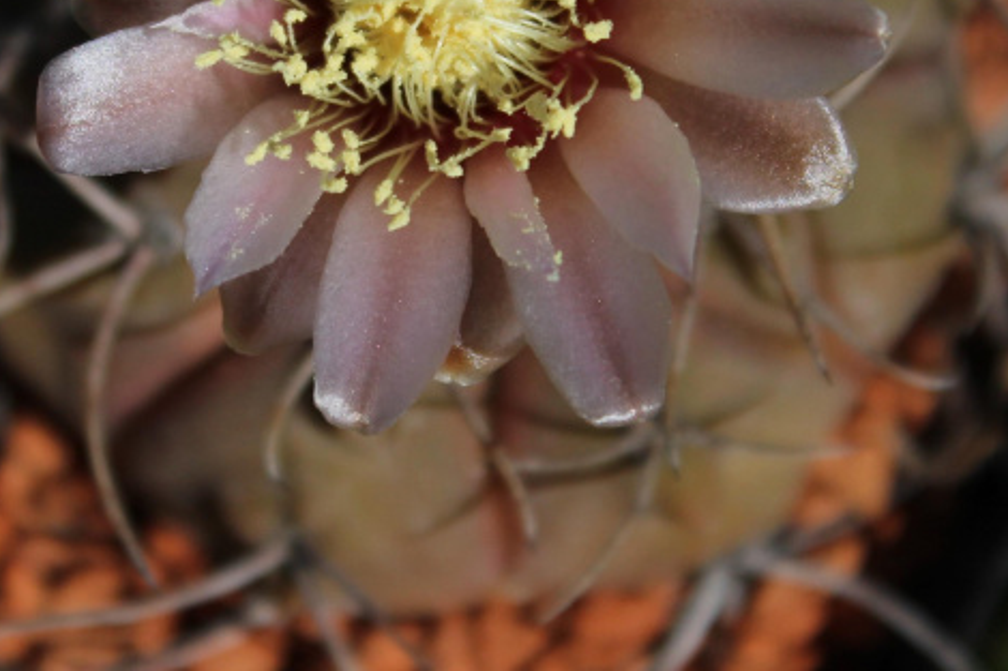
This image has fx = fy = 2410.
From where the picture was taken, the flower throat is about 14 centimetres away.
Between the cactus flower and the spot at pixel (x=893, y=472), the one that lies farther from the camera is the spot at pixel (x=893, y=472).
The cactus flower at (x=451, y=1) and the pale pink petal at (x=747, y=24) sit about 2 centimetres from each other.
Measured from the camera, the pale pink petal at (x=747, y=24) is 13 centimetres away.
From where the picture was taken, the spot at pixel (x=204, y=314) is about 15 centimetres away.
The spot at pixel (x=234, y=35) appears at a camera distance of 13 centimetres.
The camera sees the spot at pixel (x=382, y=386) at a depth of 13 centimetres.
